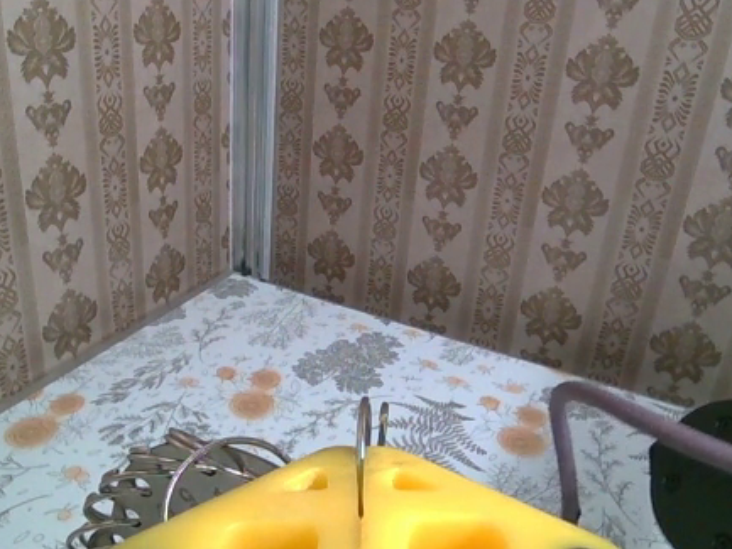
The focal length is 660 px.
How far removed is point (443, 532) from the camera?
7.3cm

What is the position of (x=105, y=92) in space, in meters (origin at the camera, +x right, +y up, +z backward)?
(-0.250, 0.175, -0.614)

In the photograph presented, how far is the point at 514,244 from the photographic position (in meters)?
0.74

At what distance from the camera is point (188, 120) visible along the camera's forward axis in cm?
73.4

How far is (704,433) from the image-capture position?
23.4 cm

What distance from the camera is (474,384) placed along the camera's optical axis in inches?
25.88

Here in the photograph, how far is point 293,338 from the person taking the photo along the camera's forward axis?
0.70m

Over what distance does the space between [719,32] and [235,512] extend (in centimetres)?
66.2

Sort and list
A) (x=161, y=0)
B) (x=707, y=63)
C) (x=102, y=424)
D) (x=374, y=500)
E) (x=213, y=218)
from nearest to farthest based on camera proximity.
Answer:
(x=374, y=500) → (x=102, y=424) → (x=707, y=63) → (x=161, y=0) → (x=213, y=218)

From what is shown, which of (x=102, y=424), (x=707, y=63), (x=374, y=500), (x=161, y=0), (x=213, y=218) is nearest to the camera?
(x=374, y=500)

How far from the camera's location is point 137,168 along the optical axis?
0.68 meters

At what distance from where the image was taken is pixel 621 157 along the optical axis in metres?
0.66

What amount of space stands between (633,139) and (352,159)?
314 millimetres

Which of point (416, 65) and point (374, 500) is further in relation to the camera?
point (416, 65)

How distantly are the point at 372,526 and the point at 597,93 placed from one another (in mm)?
657

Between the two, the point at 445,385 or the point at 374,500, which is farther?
the point at 445,385

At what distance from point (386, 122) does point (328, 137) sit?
0.08 m

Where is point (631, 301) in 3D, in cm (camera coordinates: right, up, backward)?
(28.2, -2.8, -71.1)

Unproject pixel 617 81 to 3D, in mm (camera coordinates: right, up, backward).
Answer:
(246, 189, -639)

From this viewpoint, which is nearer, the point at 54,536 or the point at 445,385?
the point at 54,536

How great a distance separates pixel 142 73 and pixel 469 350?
0.45 meters

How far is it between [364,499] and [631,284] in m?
0.69

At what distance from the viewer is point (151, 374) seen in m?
0.62
